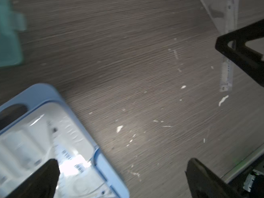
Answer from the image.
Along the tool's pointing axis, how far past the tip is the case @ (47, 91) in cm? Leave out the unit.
7.5
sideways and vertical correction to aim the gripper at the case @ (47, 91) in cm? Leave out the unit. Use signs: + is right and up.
-8.2, 1.8
